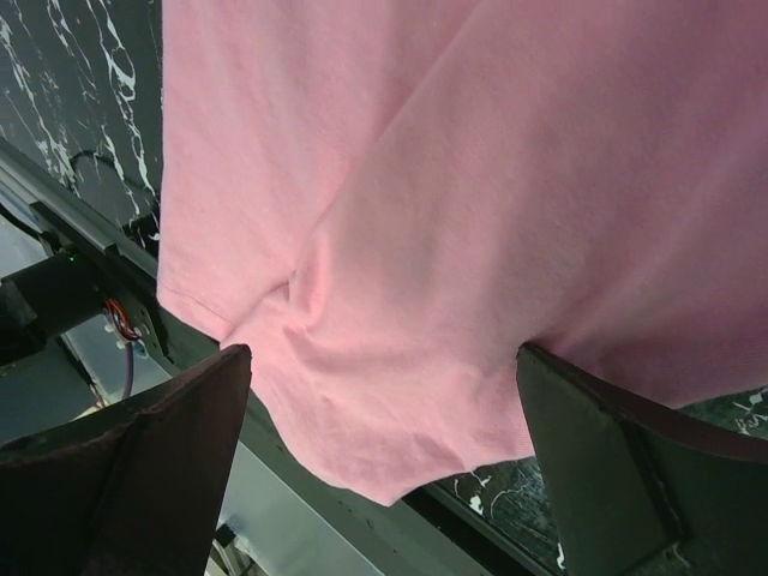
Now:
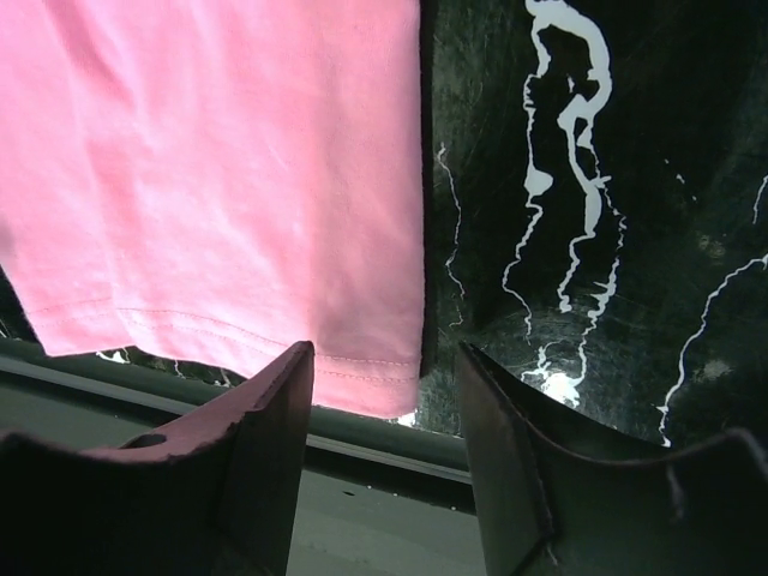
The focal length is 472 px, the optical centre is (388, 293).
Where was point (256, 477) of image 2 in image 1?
on the gripper
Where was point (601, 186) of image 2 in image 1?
out of view
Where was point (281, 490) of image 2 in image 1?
on the gripper
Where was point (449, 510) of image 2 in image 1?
out of view
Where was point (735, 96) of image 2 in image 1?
out of view
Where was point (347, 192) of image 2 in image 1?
hidden
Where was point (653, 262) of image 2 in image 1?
out of view
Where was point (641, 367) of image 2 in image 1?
out of view
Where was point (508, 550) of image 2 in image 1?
on the gripper
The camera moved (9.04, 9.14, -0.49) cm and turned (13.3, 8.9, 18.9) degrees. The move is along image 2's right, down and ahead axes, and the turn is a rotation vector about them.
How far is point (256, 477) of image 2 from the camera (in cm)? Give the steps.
In image 1: it moves with the camera, so can't triangulate
Depth by eye ≈ 8.6 cm
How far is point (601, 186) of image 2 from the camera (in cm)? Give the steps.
In image 1: out of view, so can't triangulate
Depth by eye ≈ 11.9 cm
